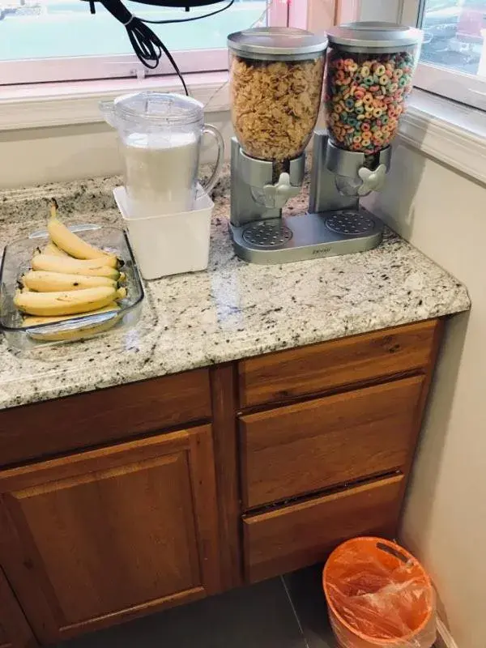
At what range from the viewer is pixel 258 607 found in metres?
1.40

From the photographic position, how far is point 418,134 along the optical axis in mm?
1031

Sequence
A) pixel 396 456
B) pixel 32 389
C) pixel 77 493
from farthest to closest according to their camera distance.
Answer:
pixel 396 456, pixel 77 493, pixel 32 389

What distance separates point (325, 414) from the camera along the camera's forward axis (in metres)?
1.07

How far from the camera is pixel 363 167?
3.36ft

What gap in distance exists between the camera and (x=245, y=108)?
95 centimetres

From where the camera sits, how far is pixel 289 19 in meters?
1.37

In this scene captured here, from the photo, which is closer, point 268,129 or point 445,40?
point 268,129

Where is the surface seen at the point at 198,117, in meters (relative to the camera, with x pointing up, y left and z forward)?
(0.36, 0.08, 0.98)

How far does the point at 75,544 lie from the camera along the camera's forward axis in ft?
3.48

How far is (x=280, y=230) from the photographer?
3.76ft

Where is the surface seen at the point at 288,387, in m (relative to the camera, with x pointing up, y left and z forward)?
(-0.11, -0.08, 1.00)

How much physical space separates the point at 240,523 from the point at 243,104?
83cm

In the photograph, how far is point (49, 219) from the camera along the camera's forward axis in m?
1.19

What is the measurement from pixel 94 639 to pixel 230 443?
701 mm

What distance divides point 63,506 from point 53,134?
0.77 m

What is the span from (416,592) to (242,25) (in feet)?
4.54

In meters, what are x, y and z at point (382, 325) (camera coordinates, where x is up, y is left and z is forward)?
(0.00, -0.24, 0.96)

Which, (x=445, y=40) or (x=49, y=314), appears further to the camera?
(x=445, y=40)

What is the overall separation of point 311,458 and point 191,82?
876mm

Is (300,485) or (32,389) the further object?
(300,485)

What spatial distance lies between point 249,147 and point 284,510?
2.43ft

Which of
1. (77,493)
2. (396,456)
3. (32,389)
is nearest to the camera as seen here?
(32,389)
